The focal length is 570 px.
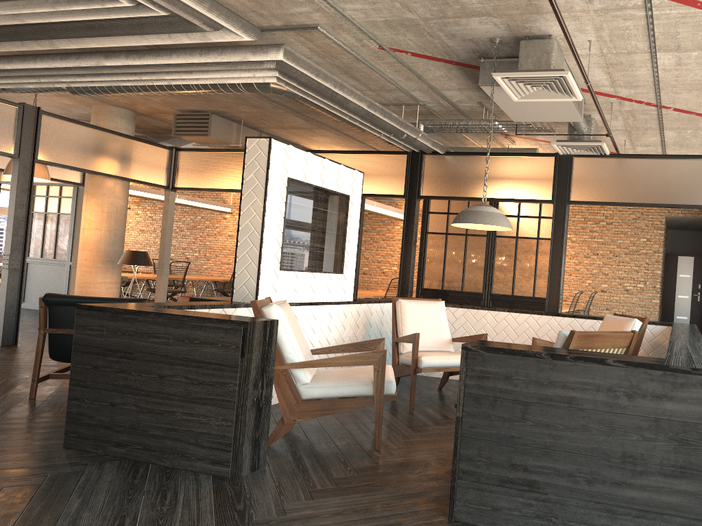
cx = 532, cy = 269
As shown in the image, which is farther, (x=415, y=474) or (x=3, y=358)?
(x=3, y=358)

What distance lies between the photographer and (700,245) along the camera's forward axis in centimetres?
1356

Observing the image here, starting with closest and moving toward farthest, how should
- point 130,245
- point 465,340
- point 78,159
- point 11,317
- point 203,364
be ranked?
point 203,364 → point 465,340 → point 11,317 → point 78,159 → point 130,245

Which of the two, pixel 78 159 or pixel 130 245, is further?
pixel 130 245

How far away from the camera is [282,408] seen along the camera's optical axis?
354 centimetres

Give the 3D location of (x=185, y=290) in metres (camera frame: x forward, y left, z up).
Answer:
(11.35, 6.89, -0.42)

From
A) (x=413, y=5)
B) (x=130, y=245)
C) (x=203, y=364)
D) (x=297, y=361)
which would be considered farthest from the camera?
(x=130, y=245)

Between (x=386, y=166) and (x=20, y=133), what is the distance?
4.01m

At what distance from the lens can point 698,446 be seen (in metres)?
2.40

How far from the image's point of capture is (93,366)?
3.24 m

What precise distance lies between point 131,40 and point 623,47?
3738 millimetres

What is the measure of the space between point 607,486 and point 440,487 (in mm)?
1026

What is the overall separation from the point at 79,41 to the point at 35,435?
9.59 feet

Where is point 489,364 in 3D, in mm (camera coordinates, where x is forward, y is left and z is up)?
(2647, 194, -446)

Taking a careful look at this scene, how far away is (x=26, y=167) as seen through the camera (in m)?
6.54

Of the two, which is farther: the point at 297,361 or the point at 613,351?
the point at 297,361

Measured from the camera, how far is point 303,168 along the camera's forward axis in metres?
4.79

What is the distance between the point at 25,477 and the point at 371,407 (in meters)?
2.29

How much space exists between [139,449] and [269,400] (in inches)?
28.9

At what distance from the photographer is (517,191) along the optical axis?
23.1 feet

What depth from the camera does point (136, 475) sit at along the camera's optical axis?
293 cm

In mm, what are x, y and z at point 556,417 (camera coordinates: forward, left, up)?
(2558, -112, -668)

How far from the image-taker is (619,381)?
250 cm
